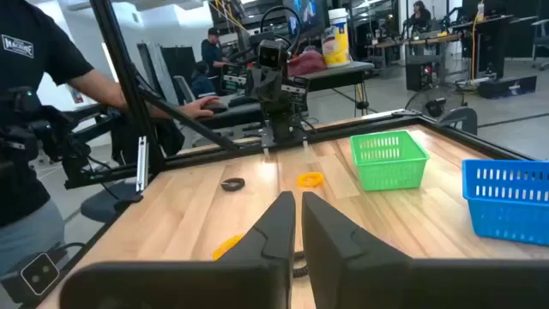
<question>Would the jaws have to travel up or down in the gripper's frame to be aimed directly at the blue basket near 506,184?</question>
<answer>down</answer>
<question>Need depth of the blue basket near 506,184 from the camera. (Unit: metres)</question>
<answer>0.372</answer>
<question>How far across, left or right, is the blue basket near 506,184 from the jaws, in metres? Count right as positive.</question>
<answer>0.307</answer>
